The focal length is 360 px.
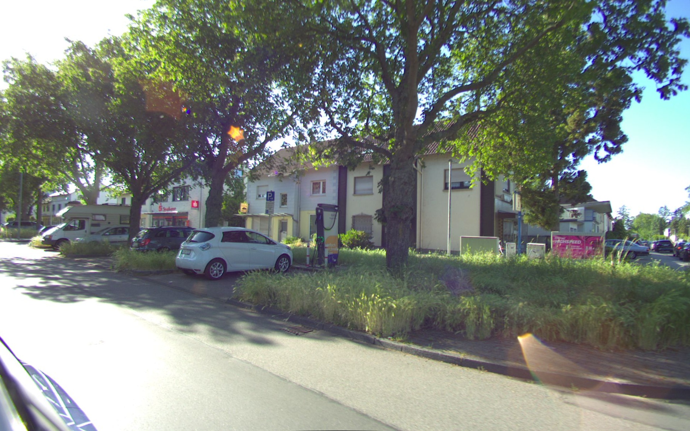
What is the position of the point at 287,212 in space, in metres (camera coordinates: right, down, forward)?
(-4.64, -0.17, 31.75)

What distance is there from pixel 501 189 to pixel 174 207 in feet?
127

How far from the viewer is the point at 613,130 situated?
53.8 ft

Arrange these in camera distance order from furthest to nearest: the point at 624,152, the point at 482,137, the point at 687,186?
the point at 687,186 → the point at 624,152 → the point at 482,137

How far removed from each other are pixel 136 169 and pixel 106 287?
40.0 ft

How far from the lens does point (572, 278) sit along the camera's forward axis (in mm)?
7961

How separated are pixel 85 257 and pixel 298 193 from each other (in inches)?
684

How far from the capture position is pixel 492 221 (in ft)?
70.4

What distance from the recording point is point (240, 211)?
35.5 metres

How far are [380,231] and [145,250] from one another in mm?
16030

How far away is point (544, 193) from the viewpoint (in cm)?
1843

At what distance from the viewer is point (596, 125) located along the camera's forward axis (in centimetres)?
1548

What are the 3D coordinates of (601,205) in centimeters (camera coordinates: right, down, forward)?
(2348, -78, 3219)

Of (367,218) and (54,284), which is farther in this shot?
(367,218)

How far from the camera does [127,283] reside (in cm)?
980

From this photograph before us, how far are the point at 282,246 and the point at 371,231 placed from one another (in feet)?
48.8

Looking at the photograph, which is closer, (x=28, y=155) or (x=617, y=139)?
(x=617, y=139)

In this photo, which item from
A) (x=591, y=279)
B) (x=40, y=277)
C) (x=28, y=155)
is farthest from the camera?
(x=28, y=155)

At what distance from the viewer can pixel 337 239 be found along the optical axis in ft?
45.7

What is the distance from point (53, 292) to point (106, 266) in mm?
6535

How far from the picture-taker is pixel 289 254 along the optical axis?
12811mm

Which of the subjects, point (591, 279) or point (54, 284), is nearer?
point (591, 279)

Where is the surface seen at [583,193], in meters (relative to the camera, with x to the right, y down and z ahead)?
(12.65, -1.03, 18.64)
